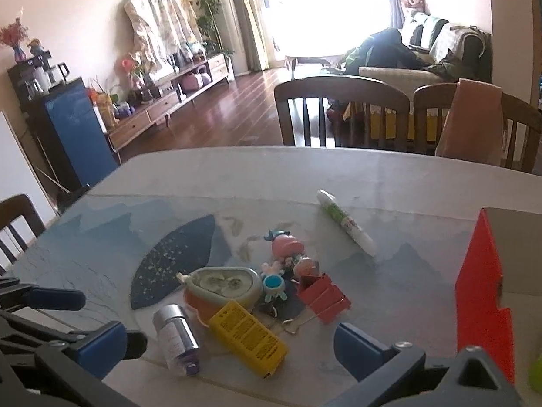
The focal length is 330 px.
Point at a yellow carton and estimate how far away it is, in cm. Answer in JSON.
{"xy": [256, 346], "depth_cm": 27.0}
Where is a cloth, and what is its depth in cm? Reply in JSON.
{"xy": [162, 25], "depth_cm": 295.7}
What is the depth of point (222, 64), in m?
3.81
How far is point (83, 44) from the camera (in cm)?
228.1
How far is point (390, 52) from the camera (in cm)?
158.5
